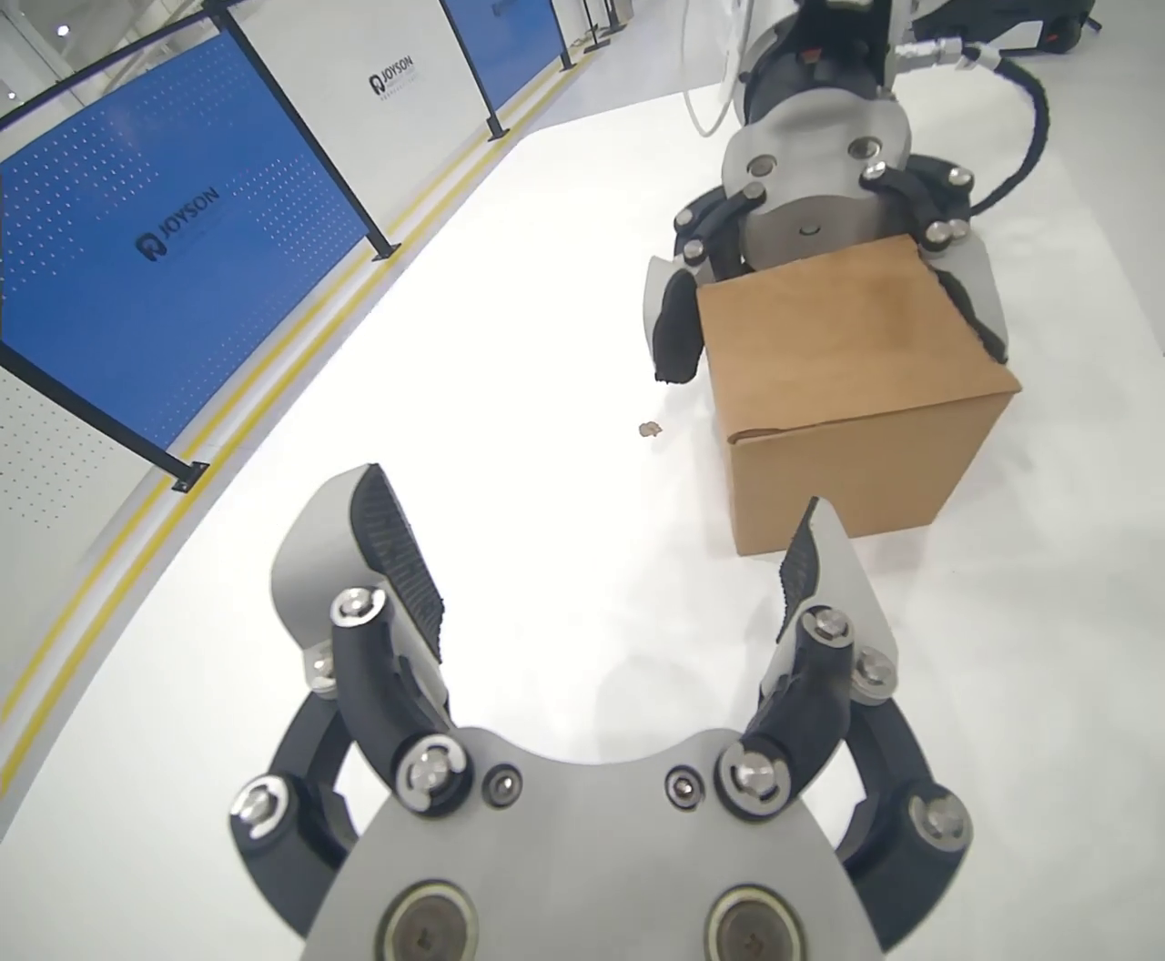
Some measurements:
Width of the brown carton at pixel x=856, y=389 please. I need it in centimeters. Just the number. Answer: 8.0
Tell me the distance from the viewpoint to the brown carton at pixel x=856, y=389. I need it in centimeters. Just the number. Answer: 12.4
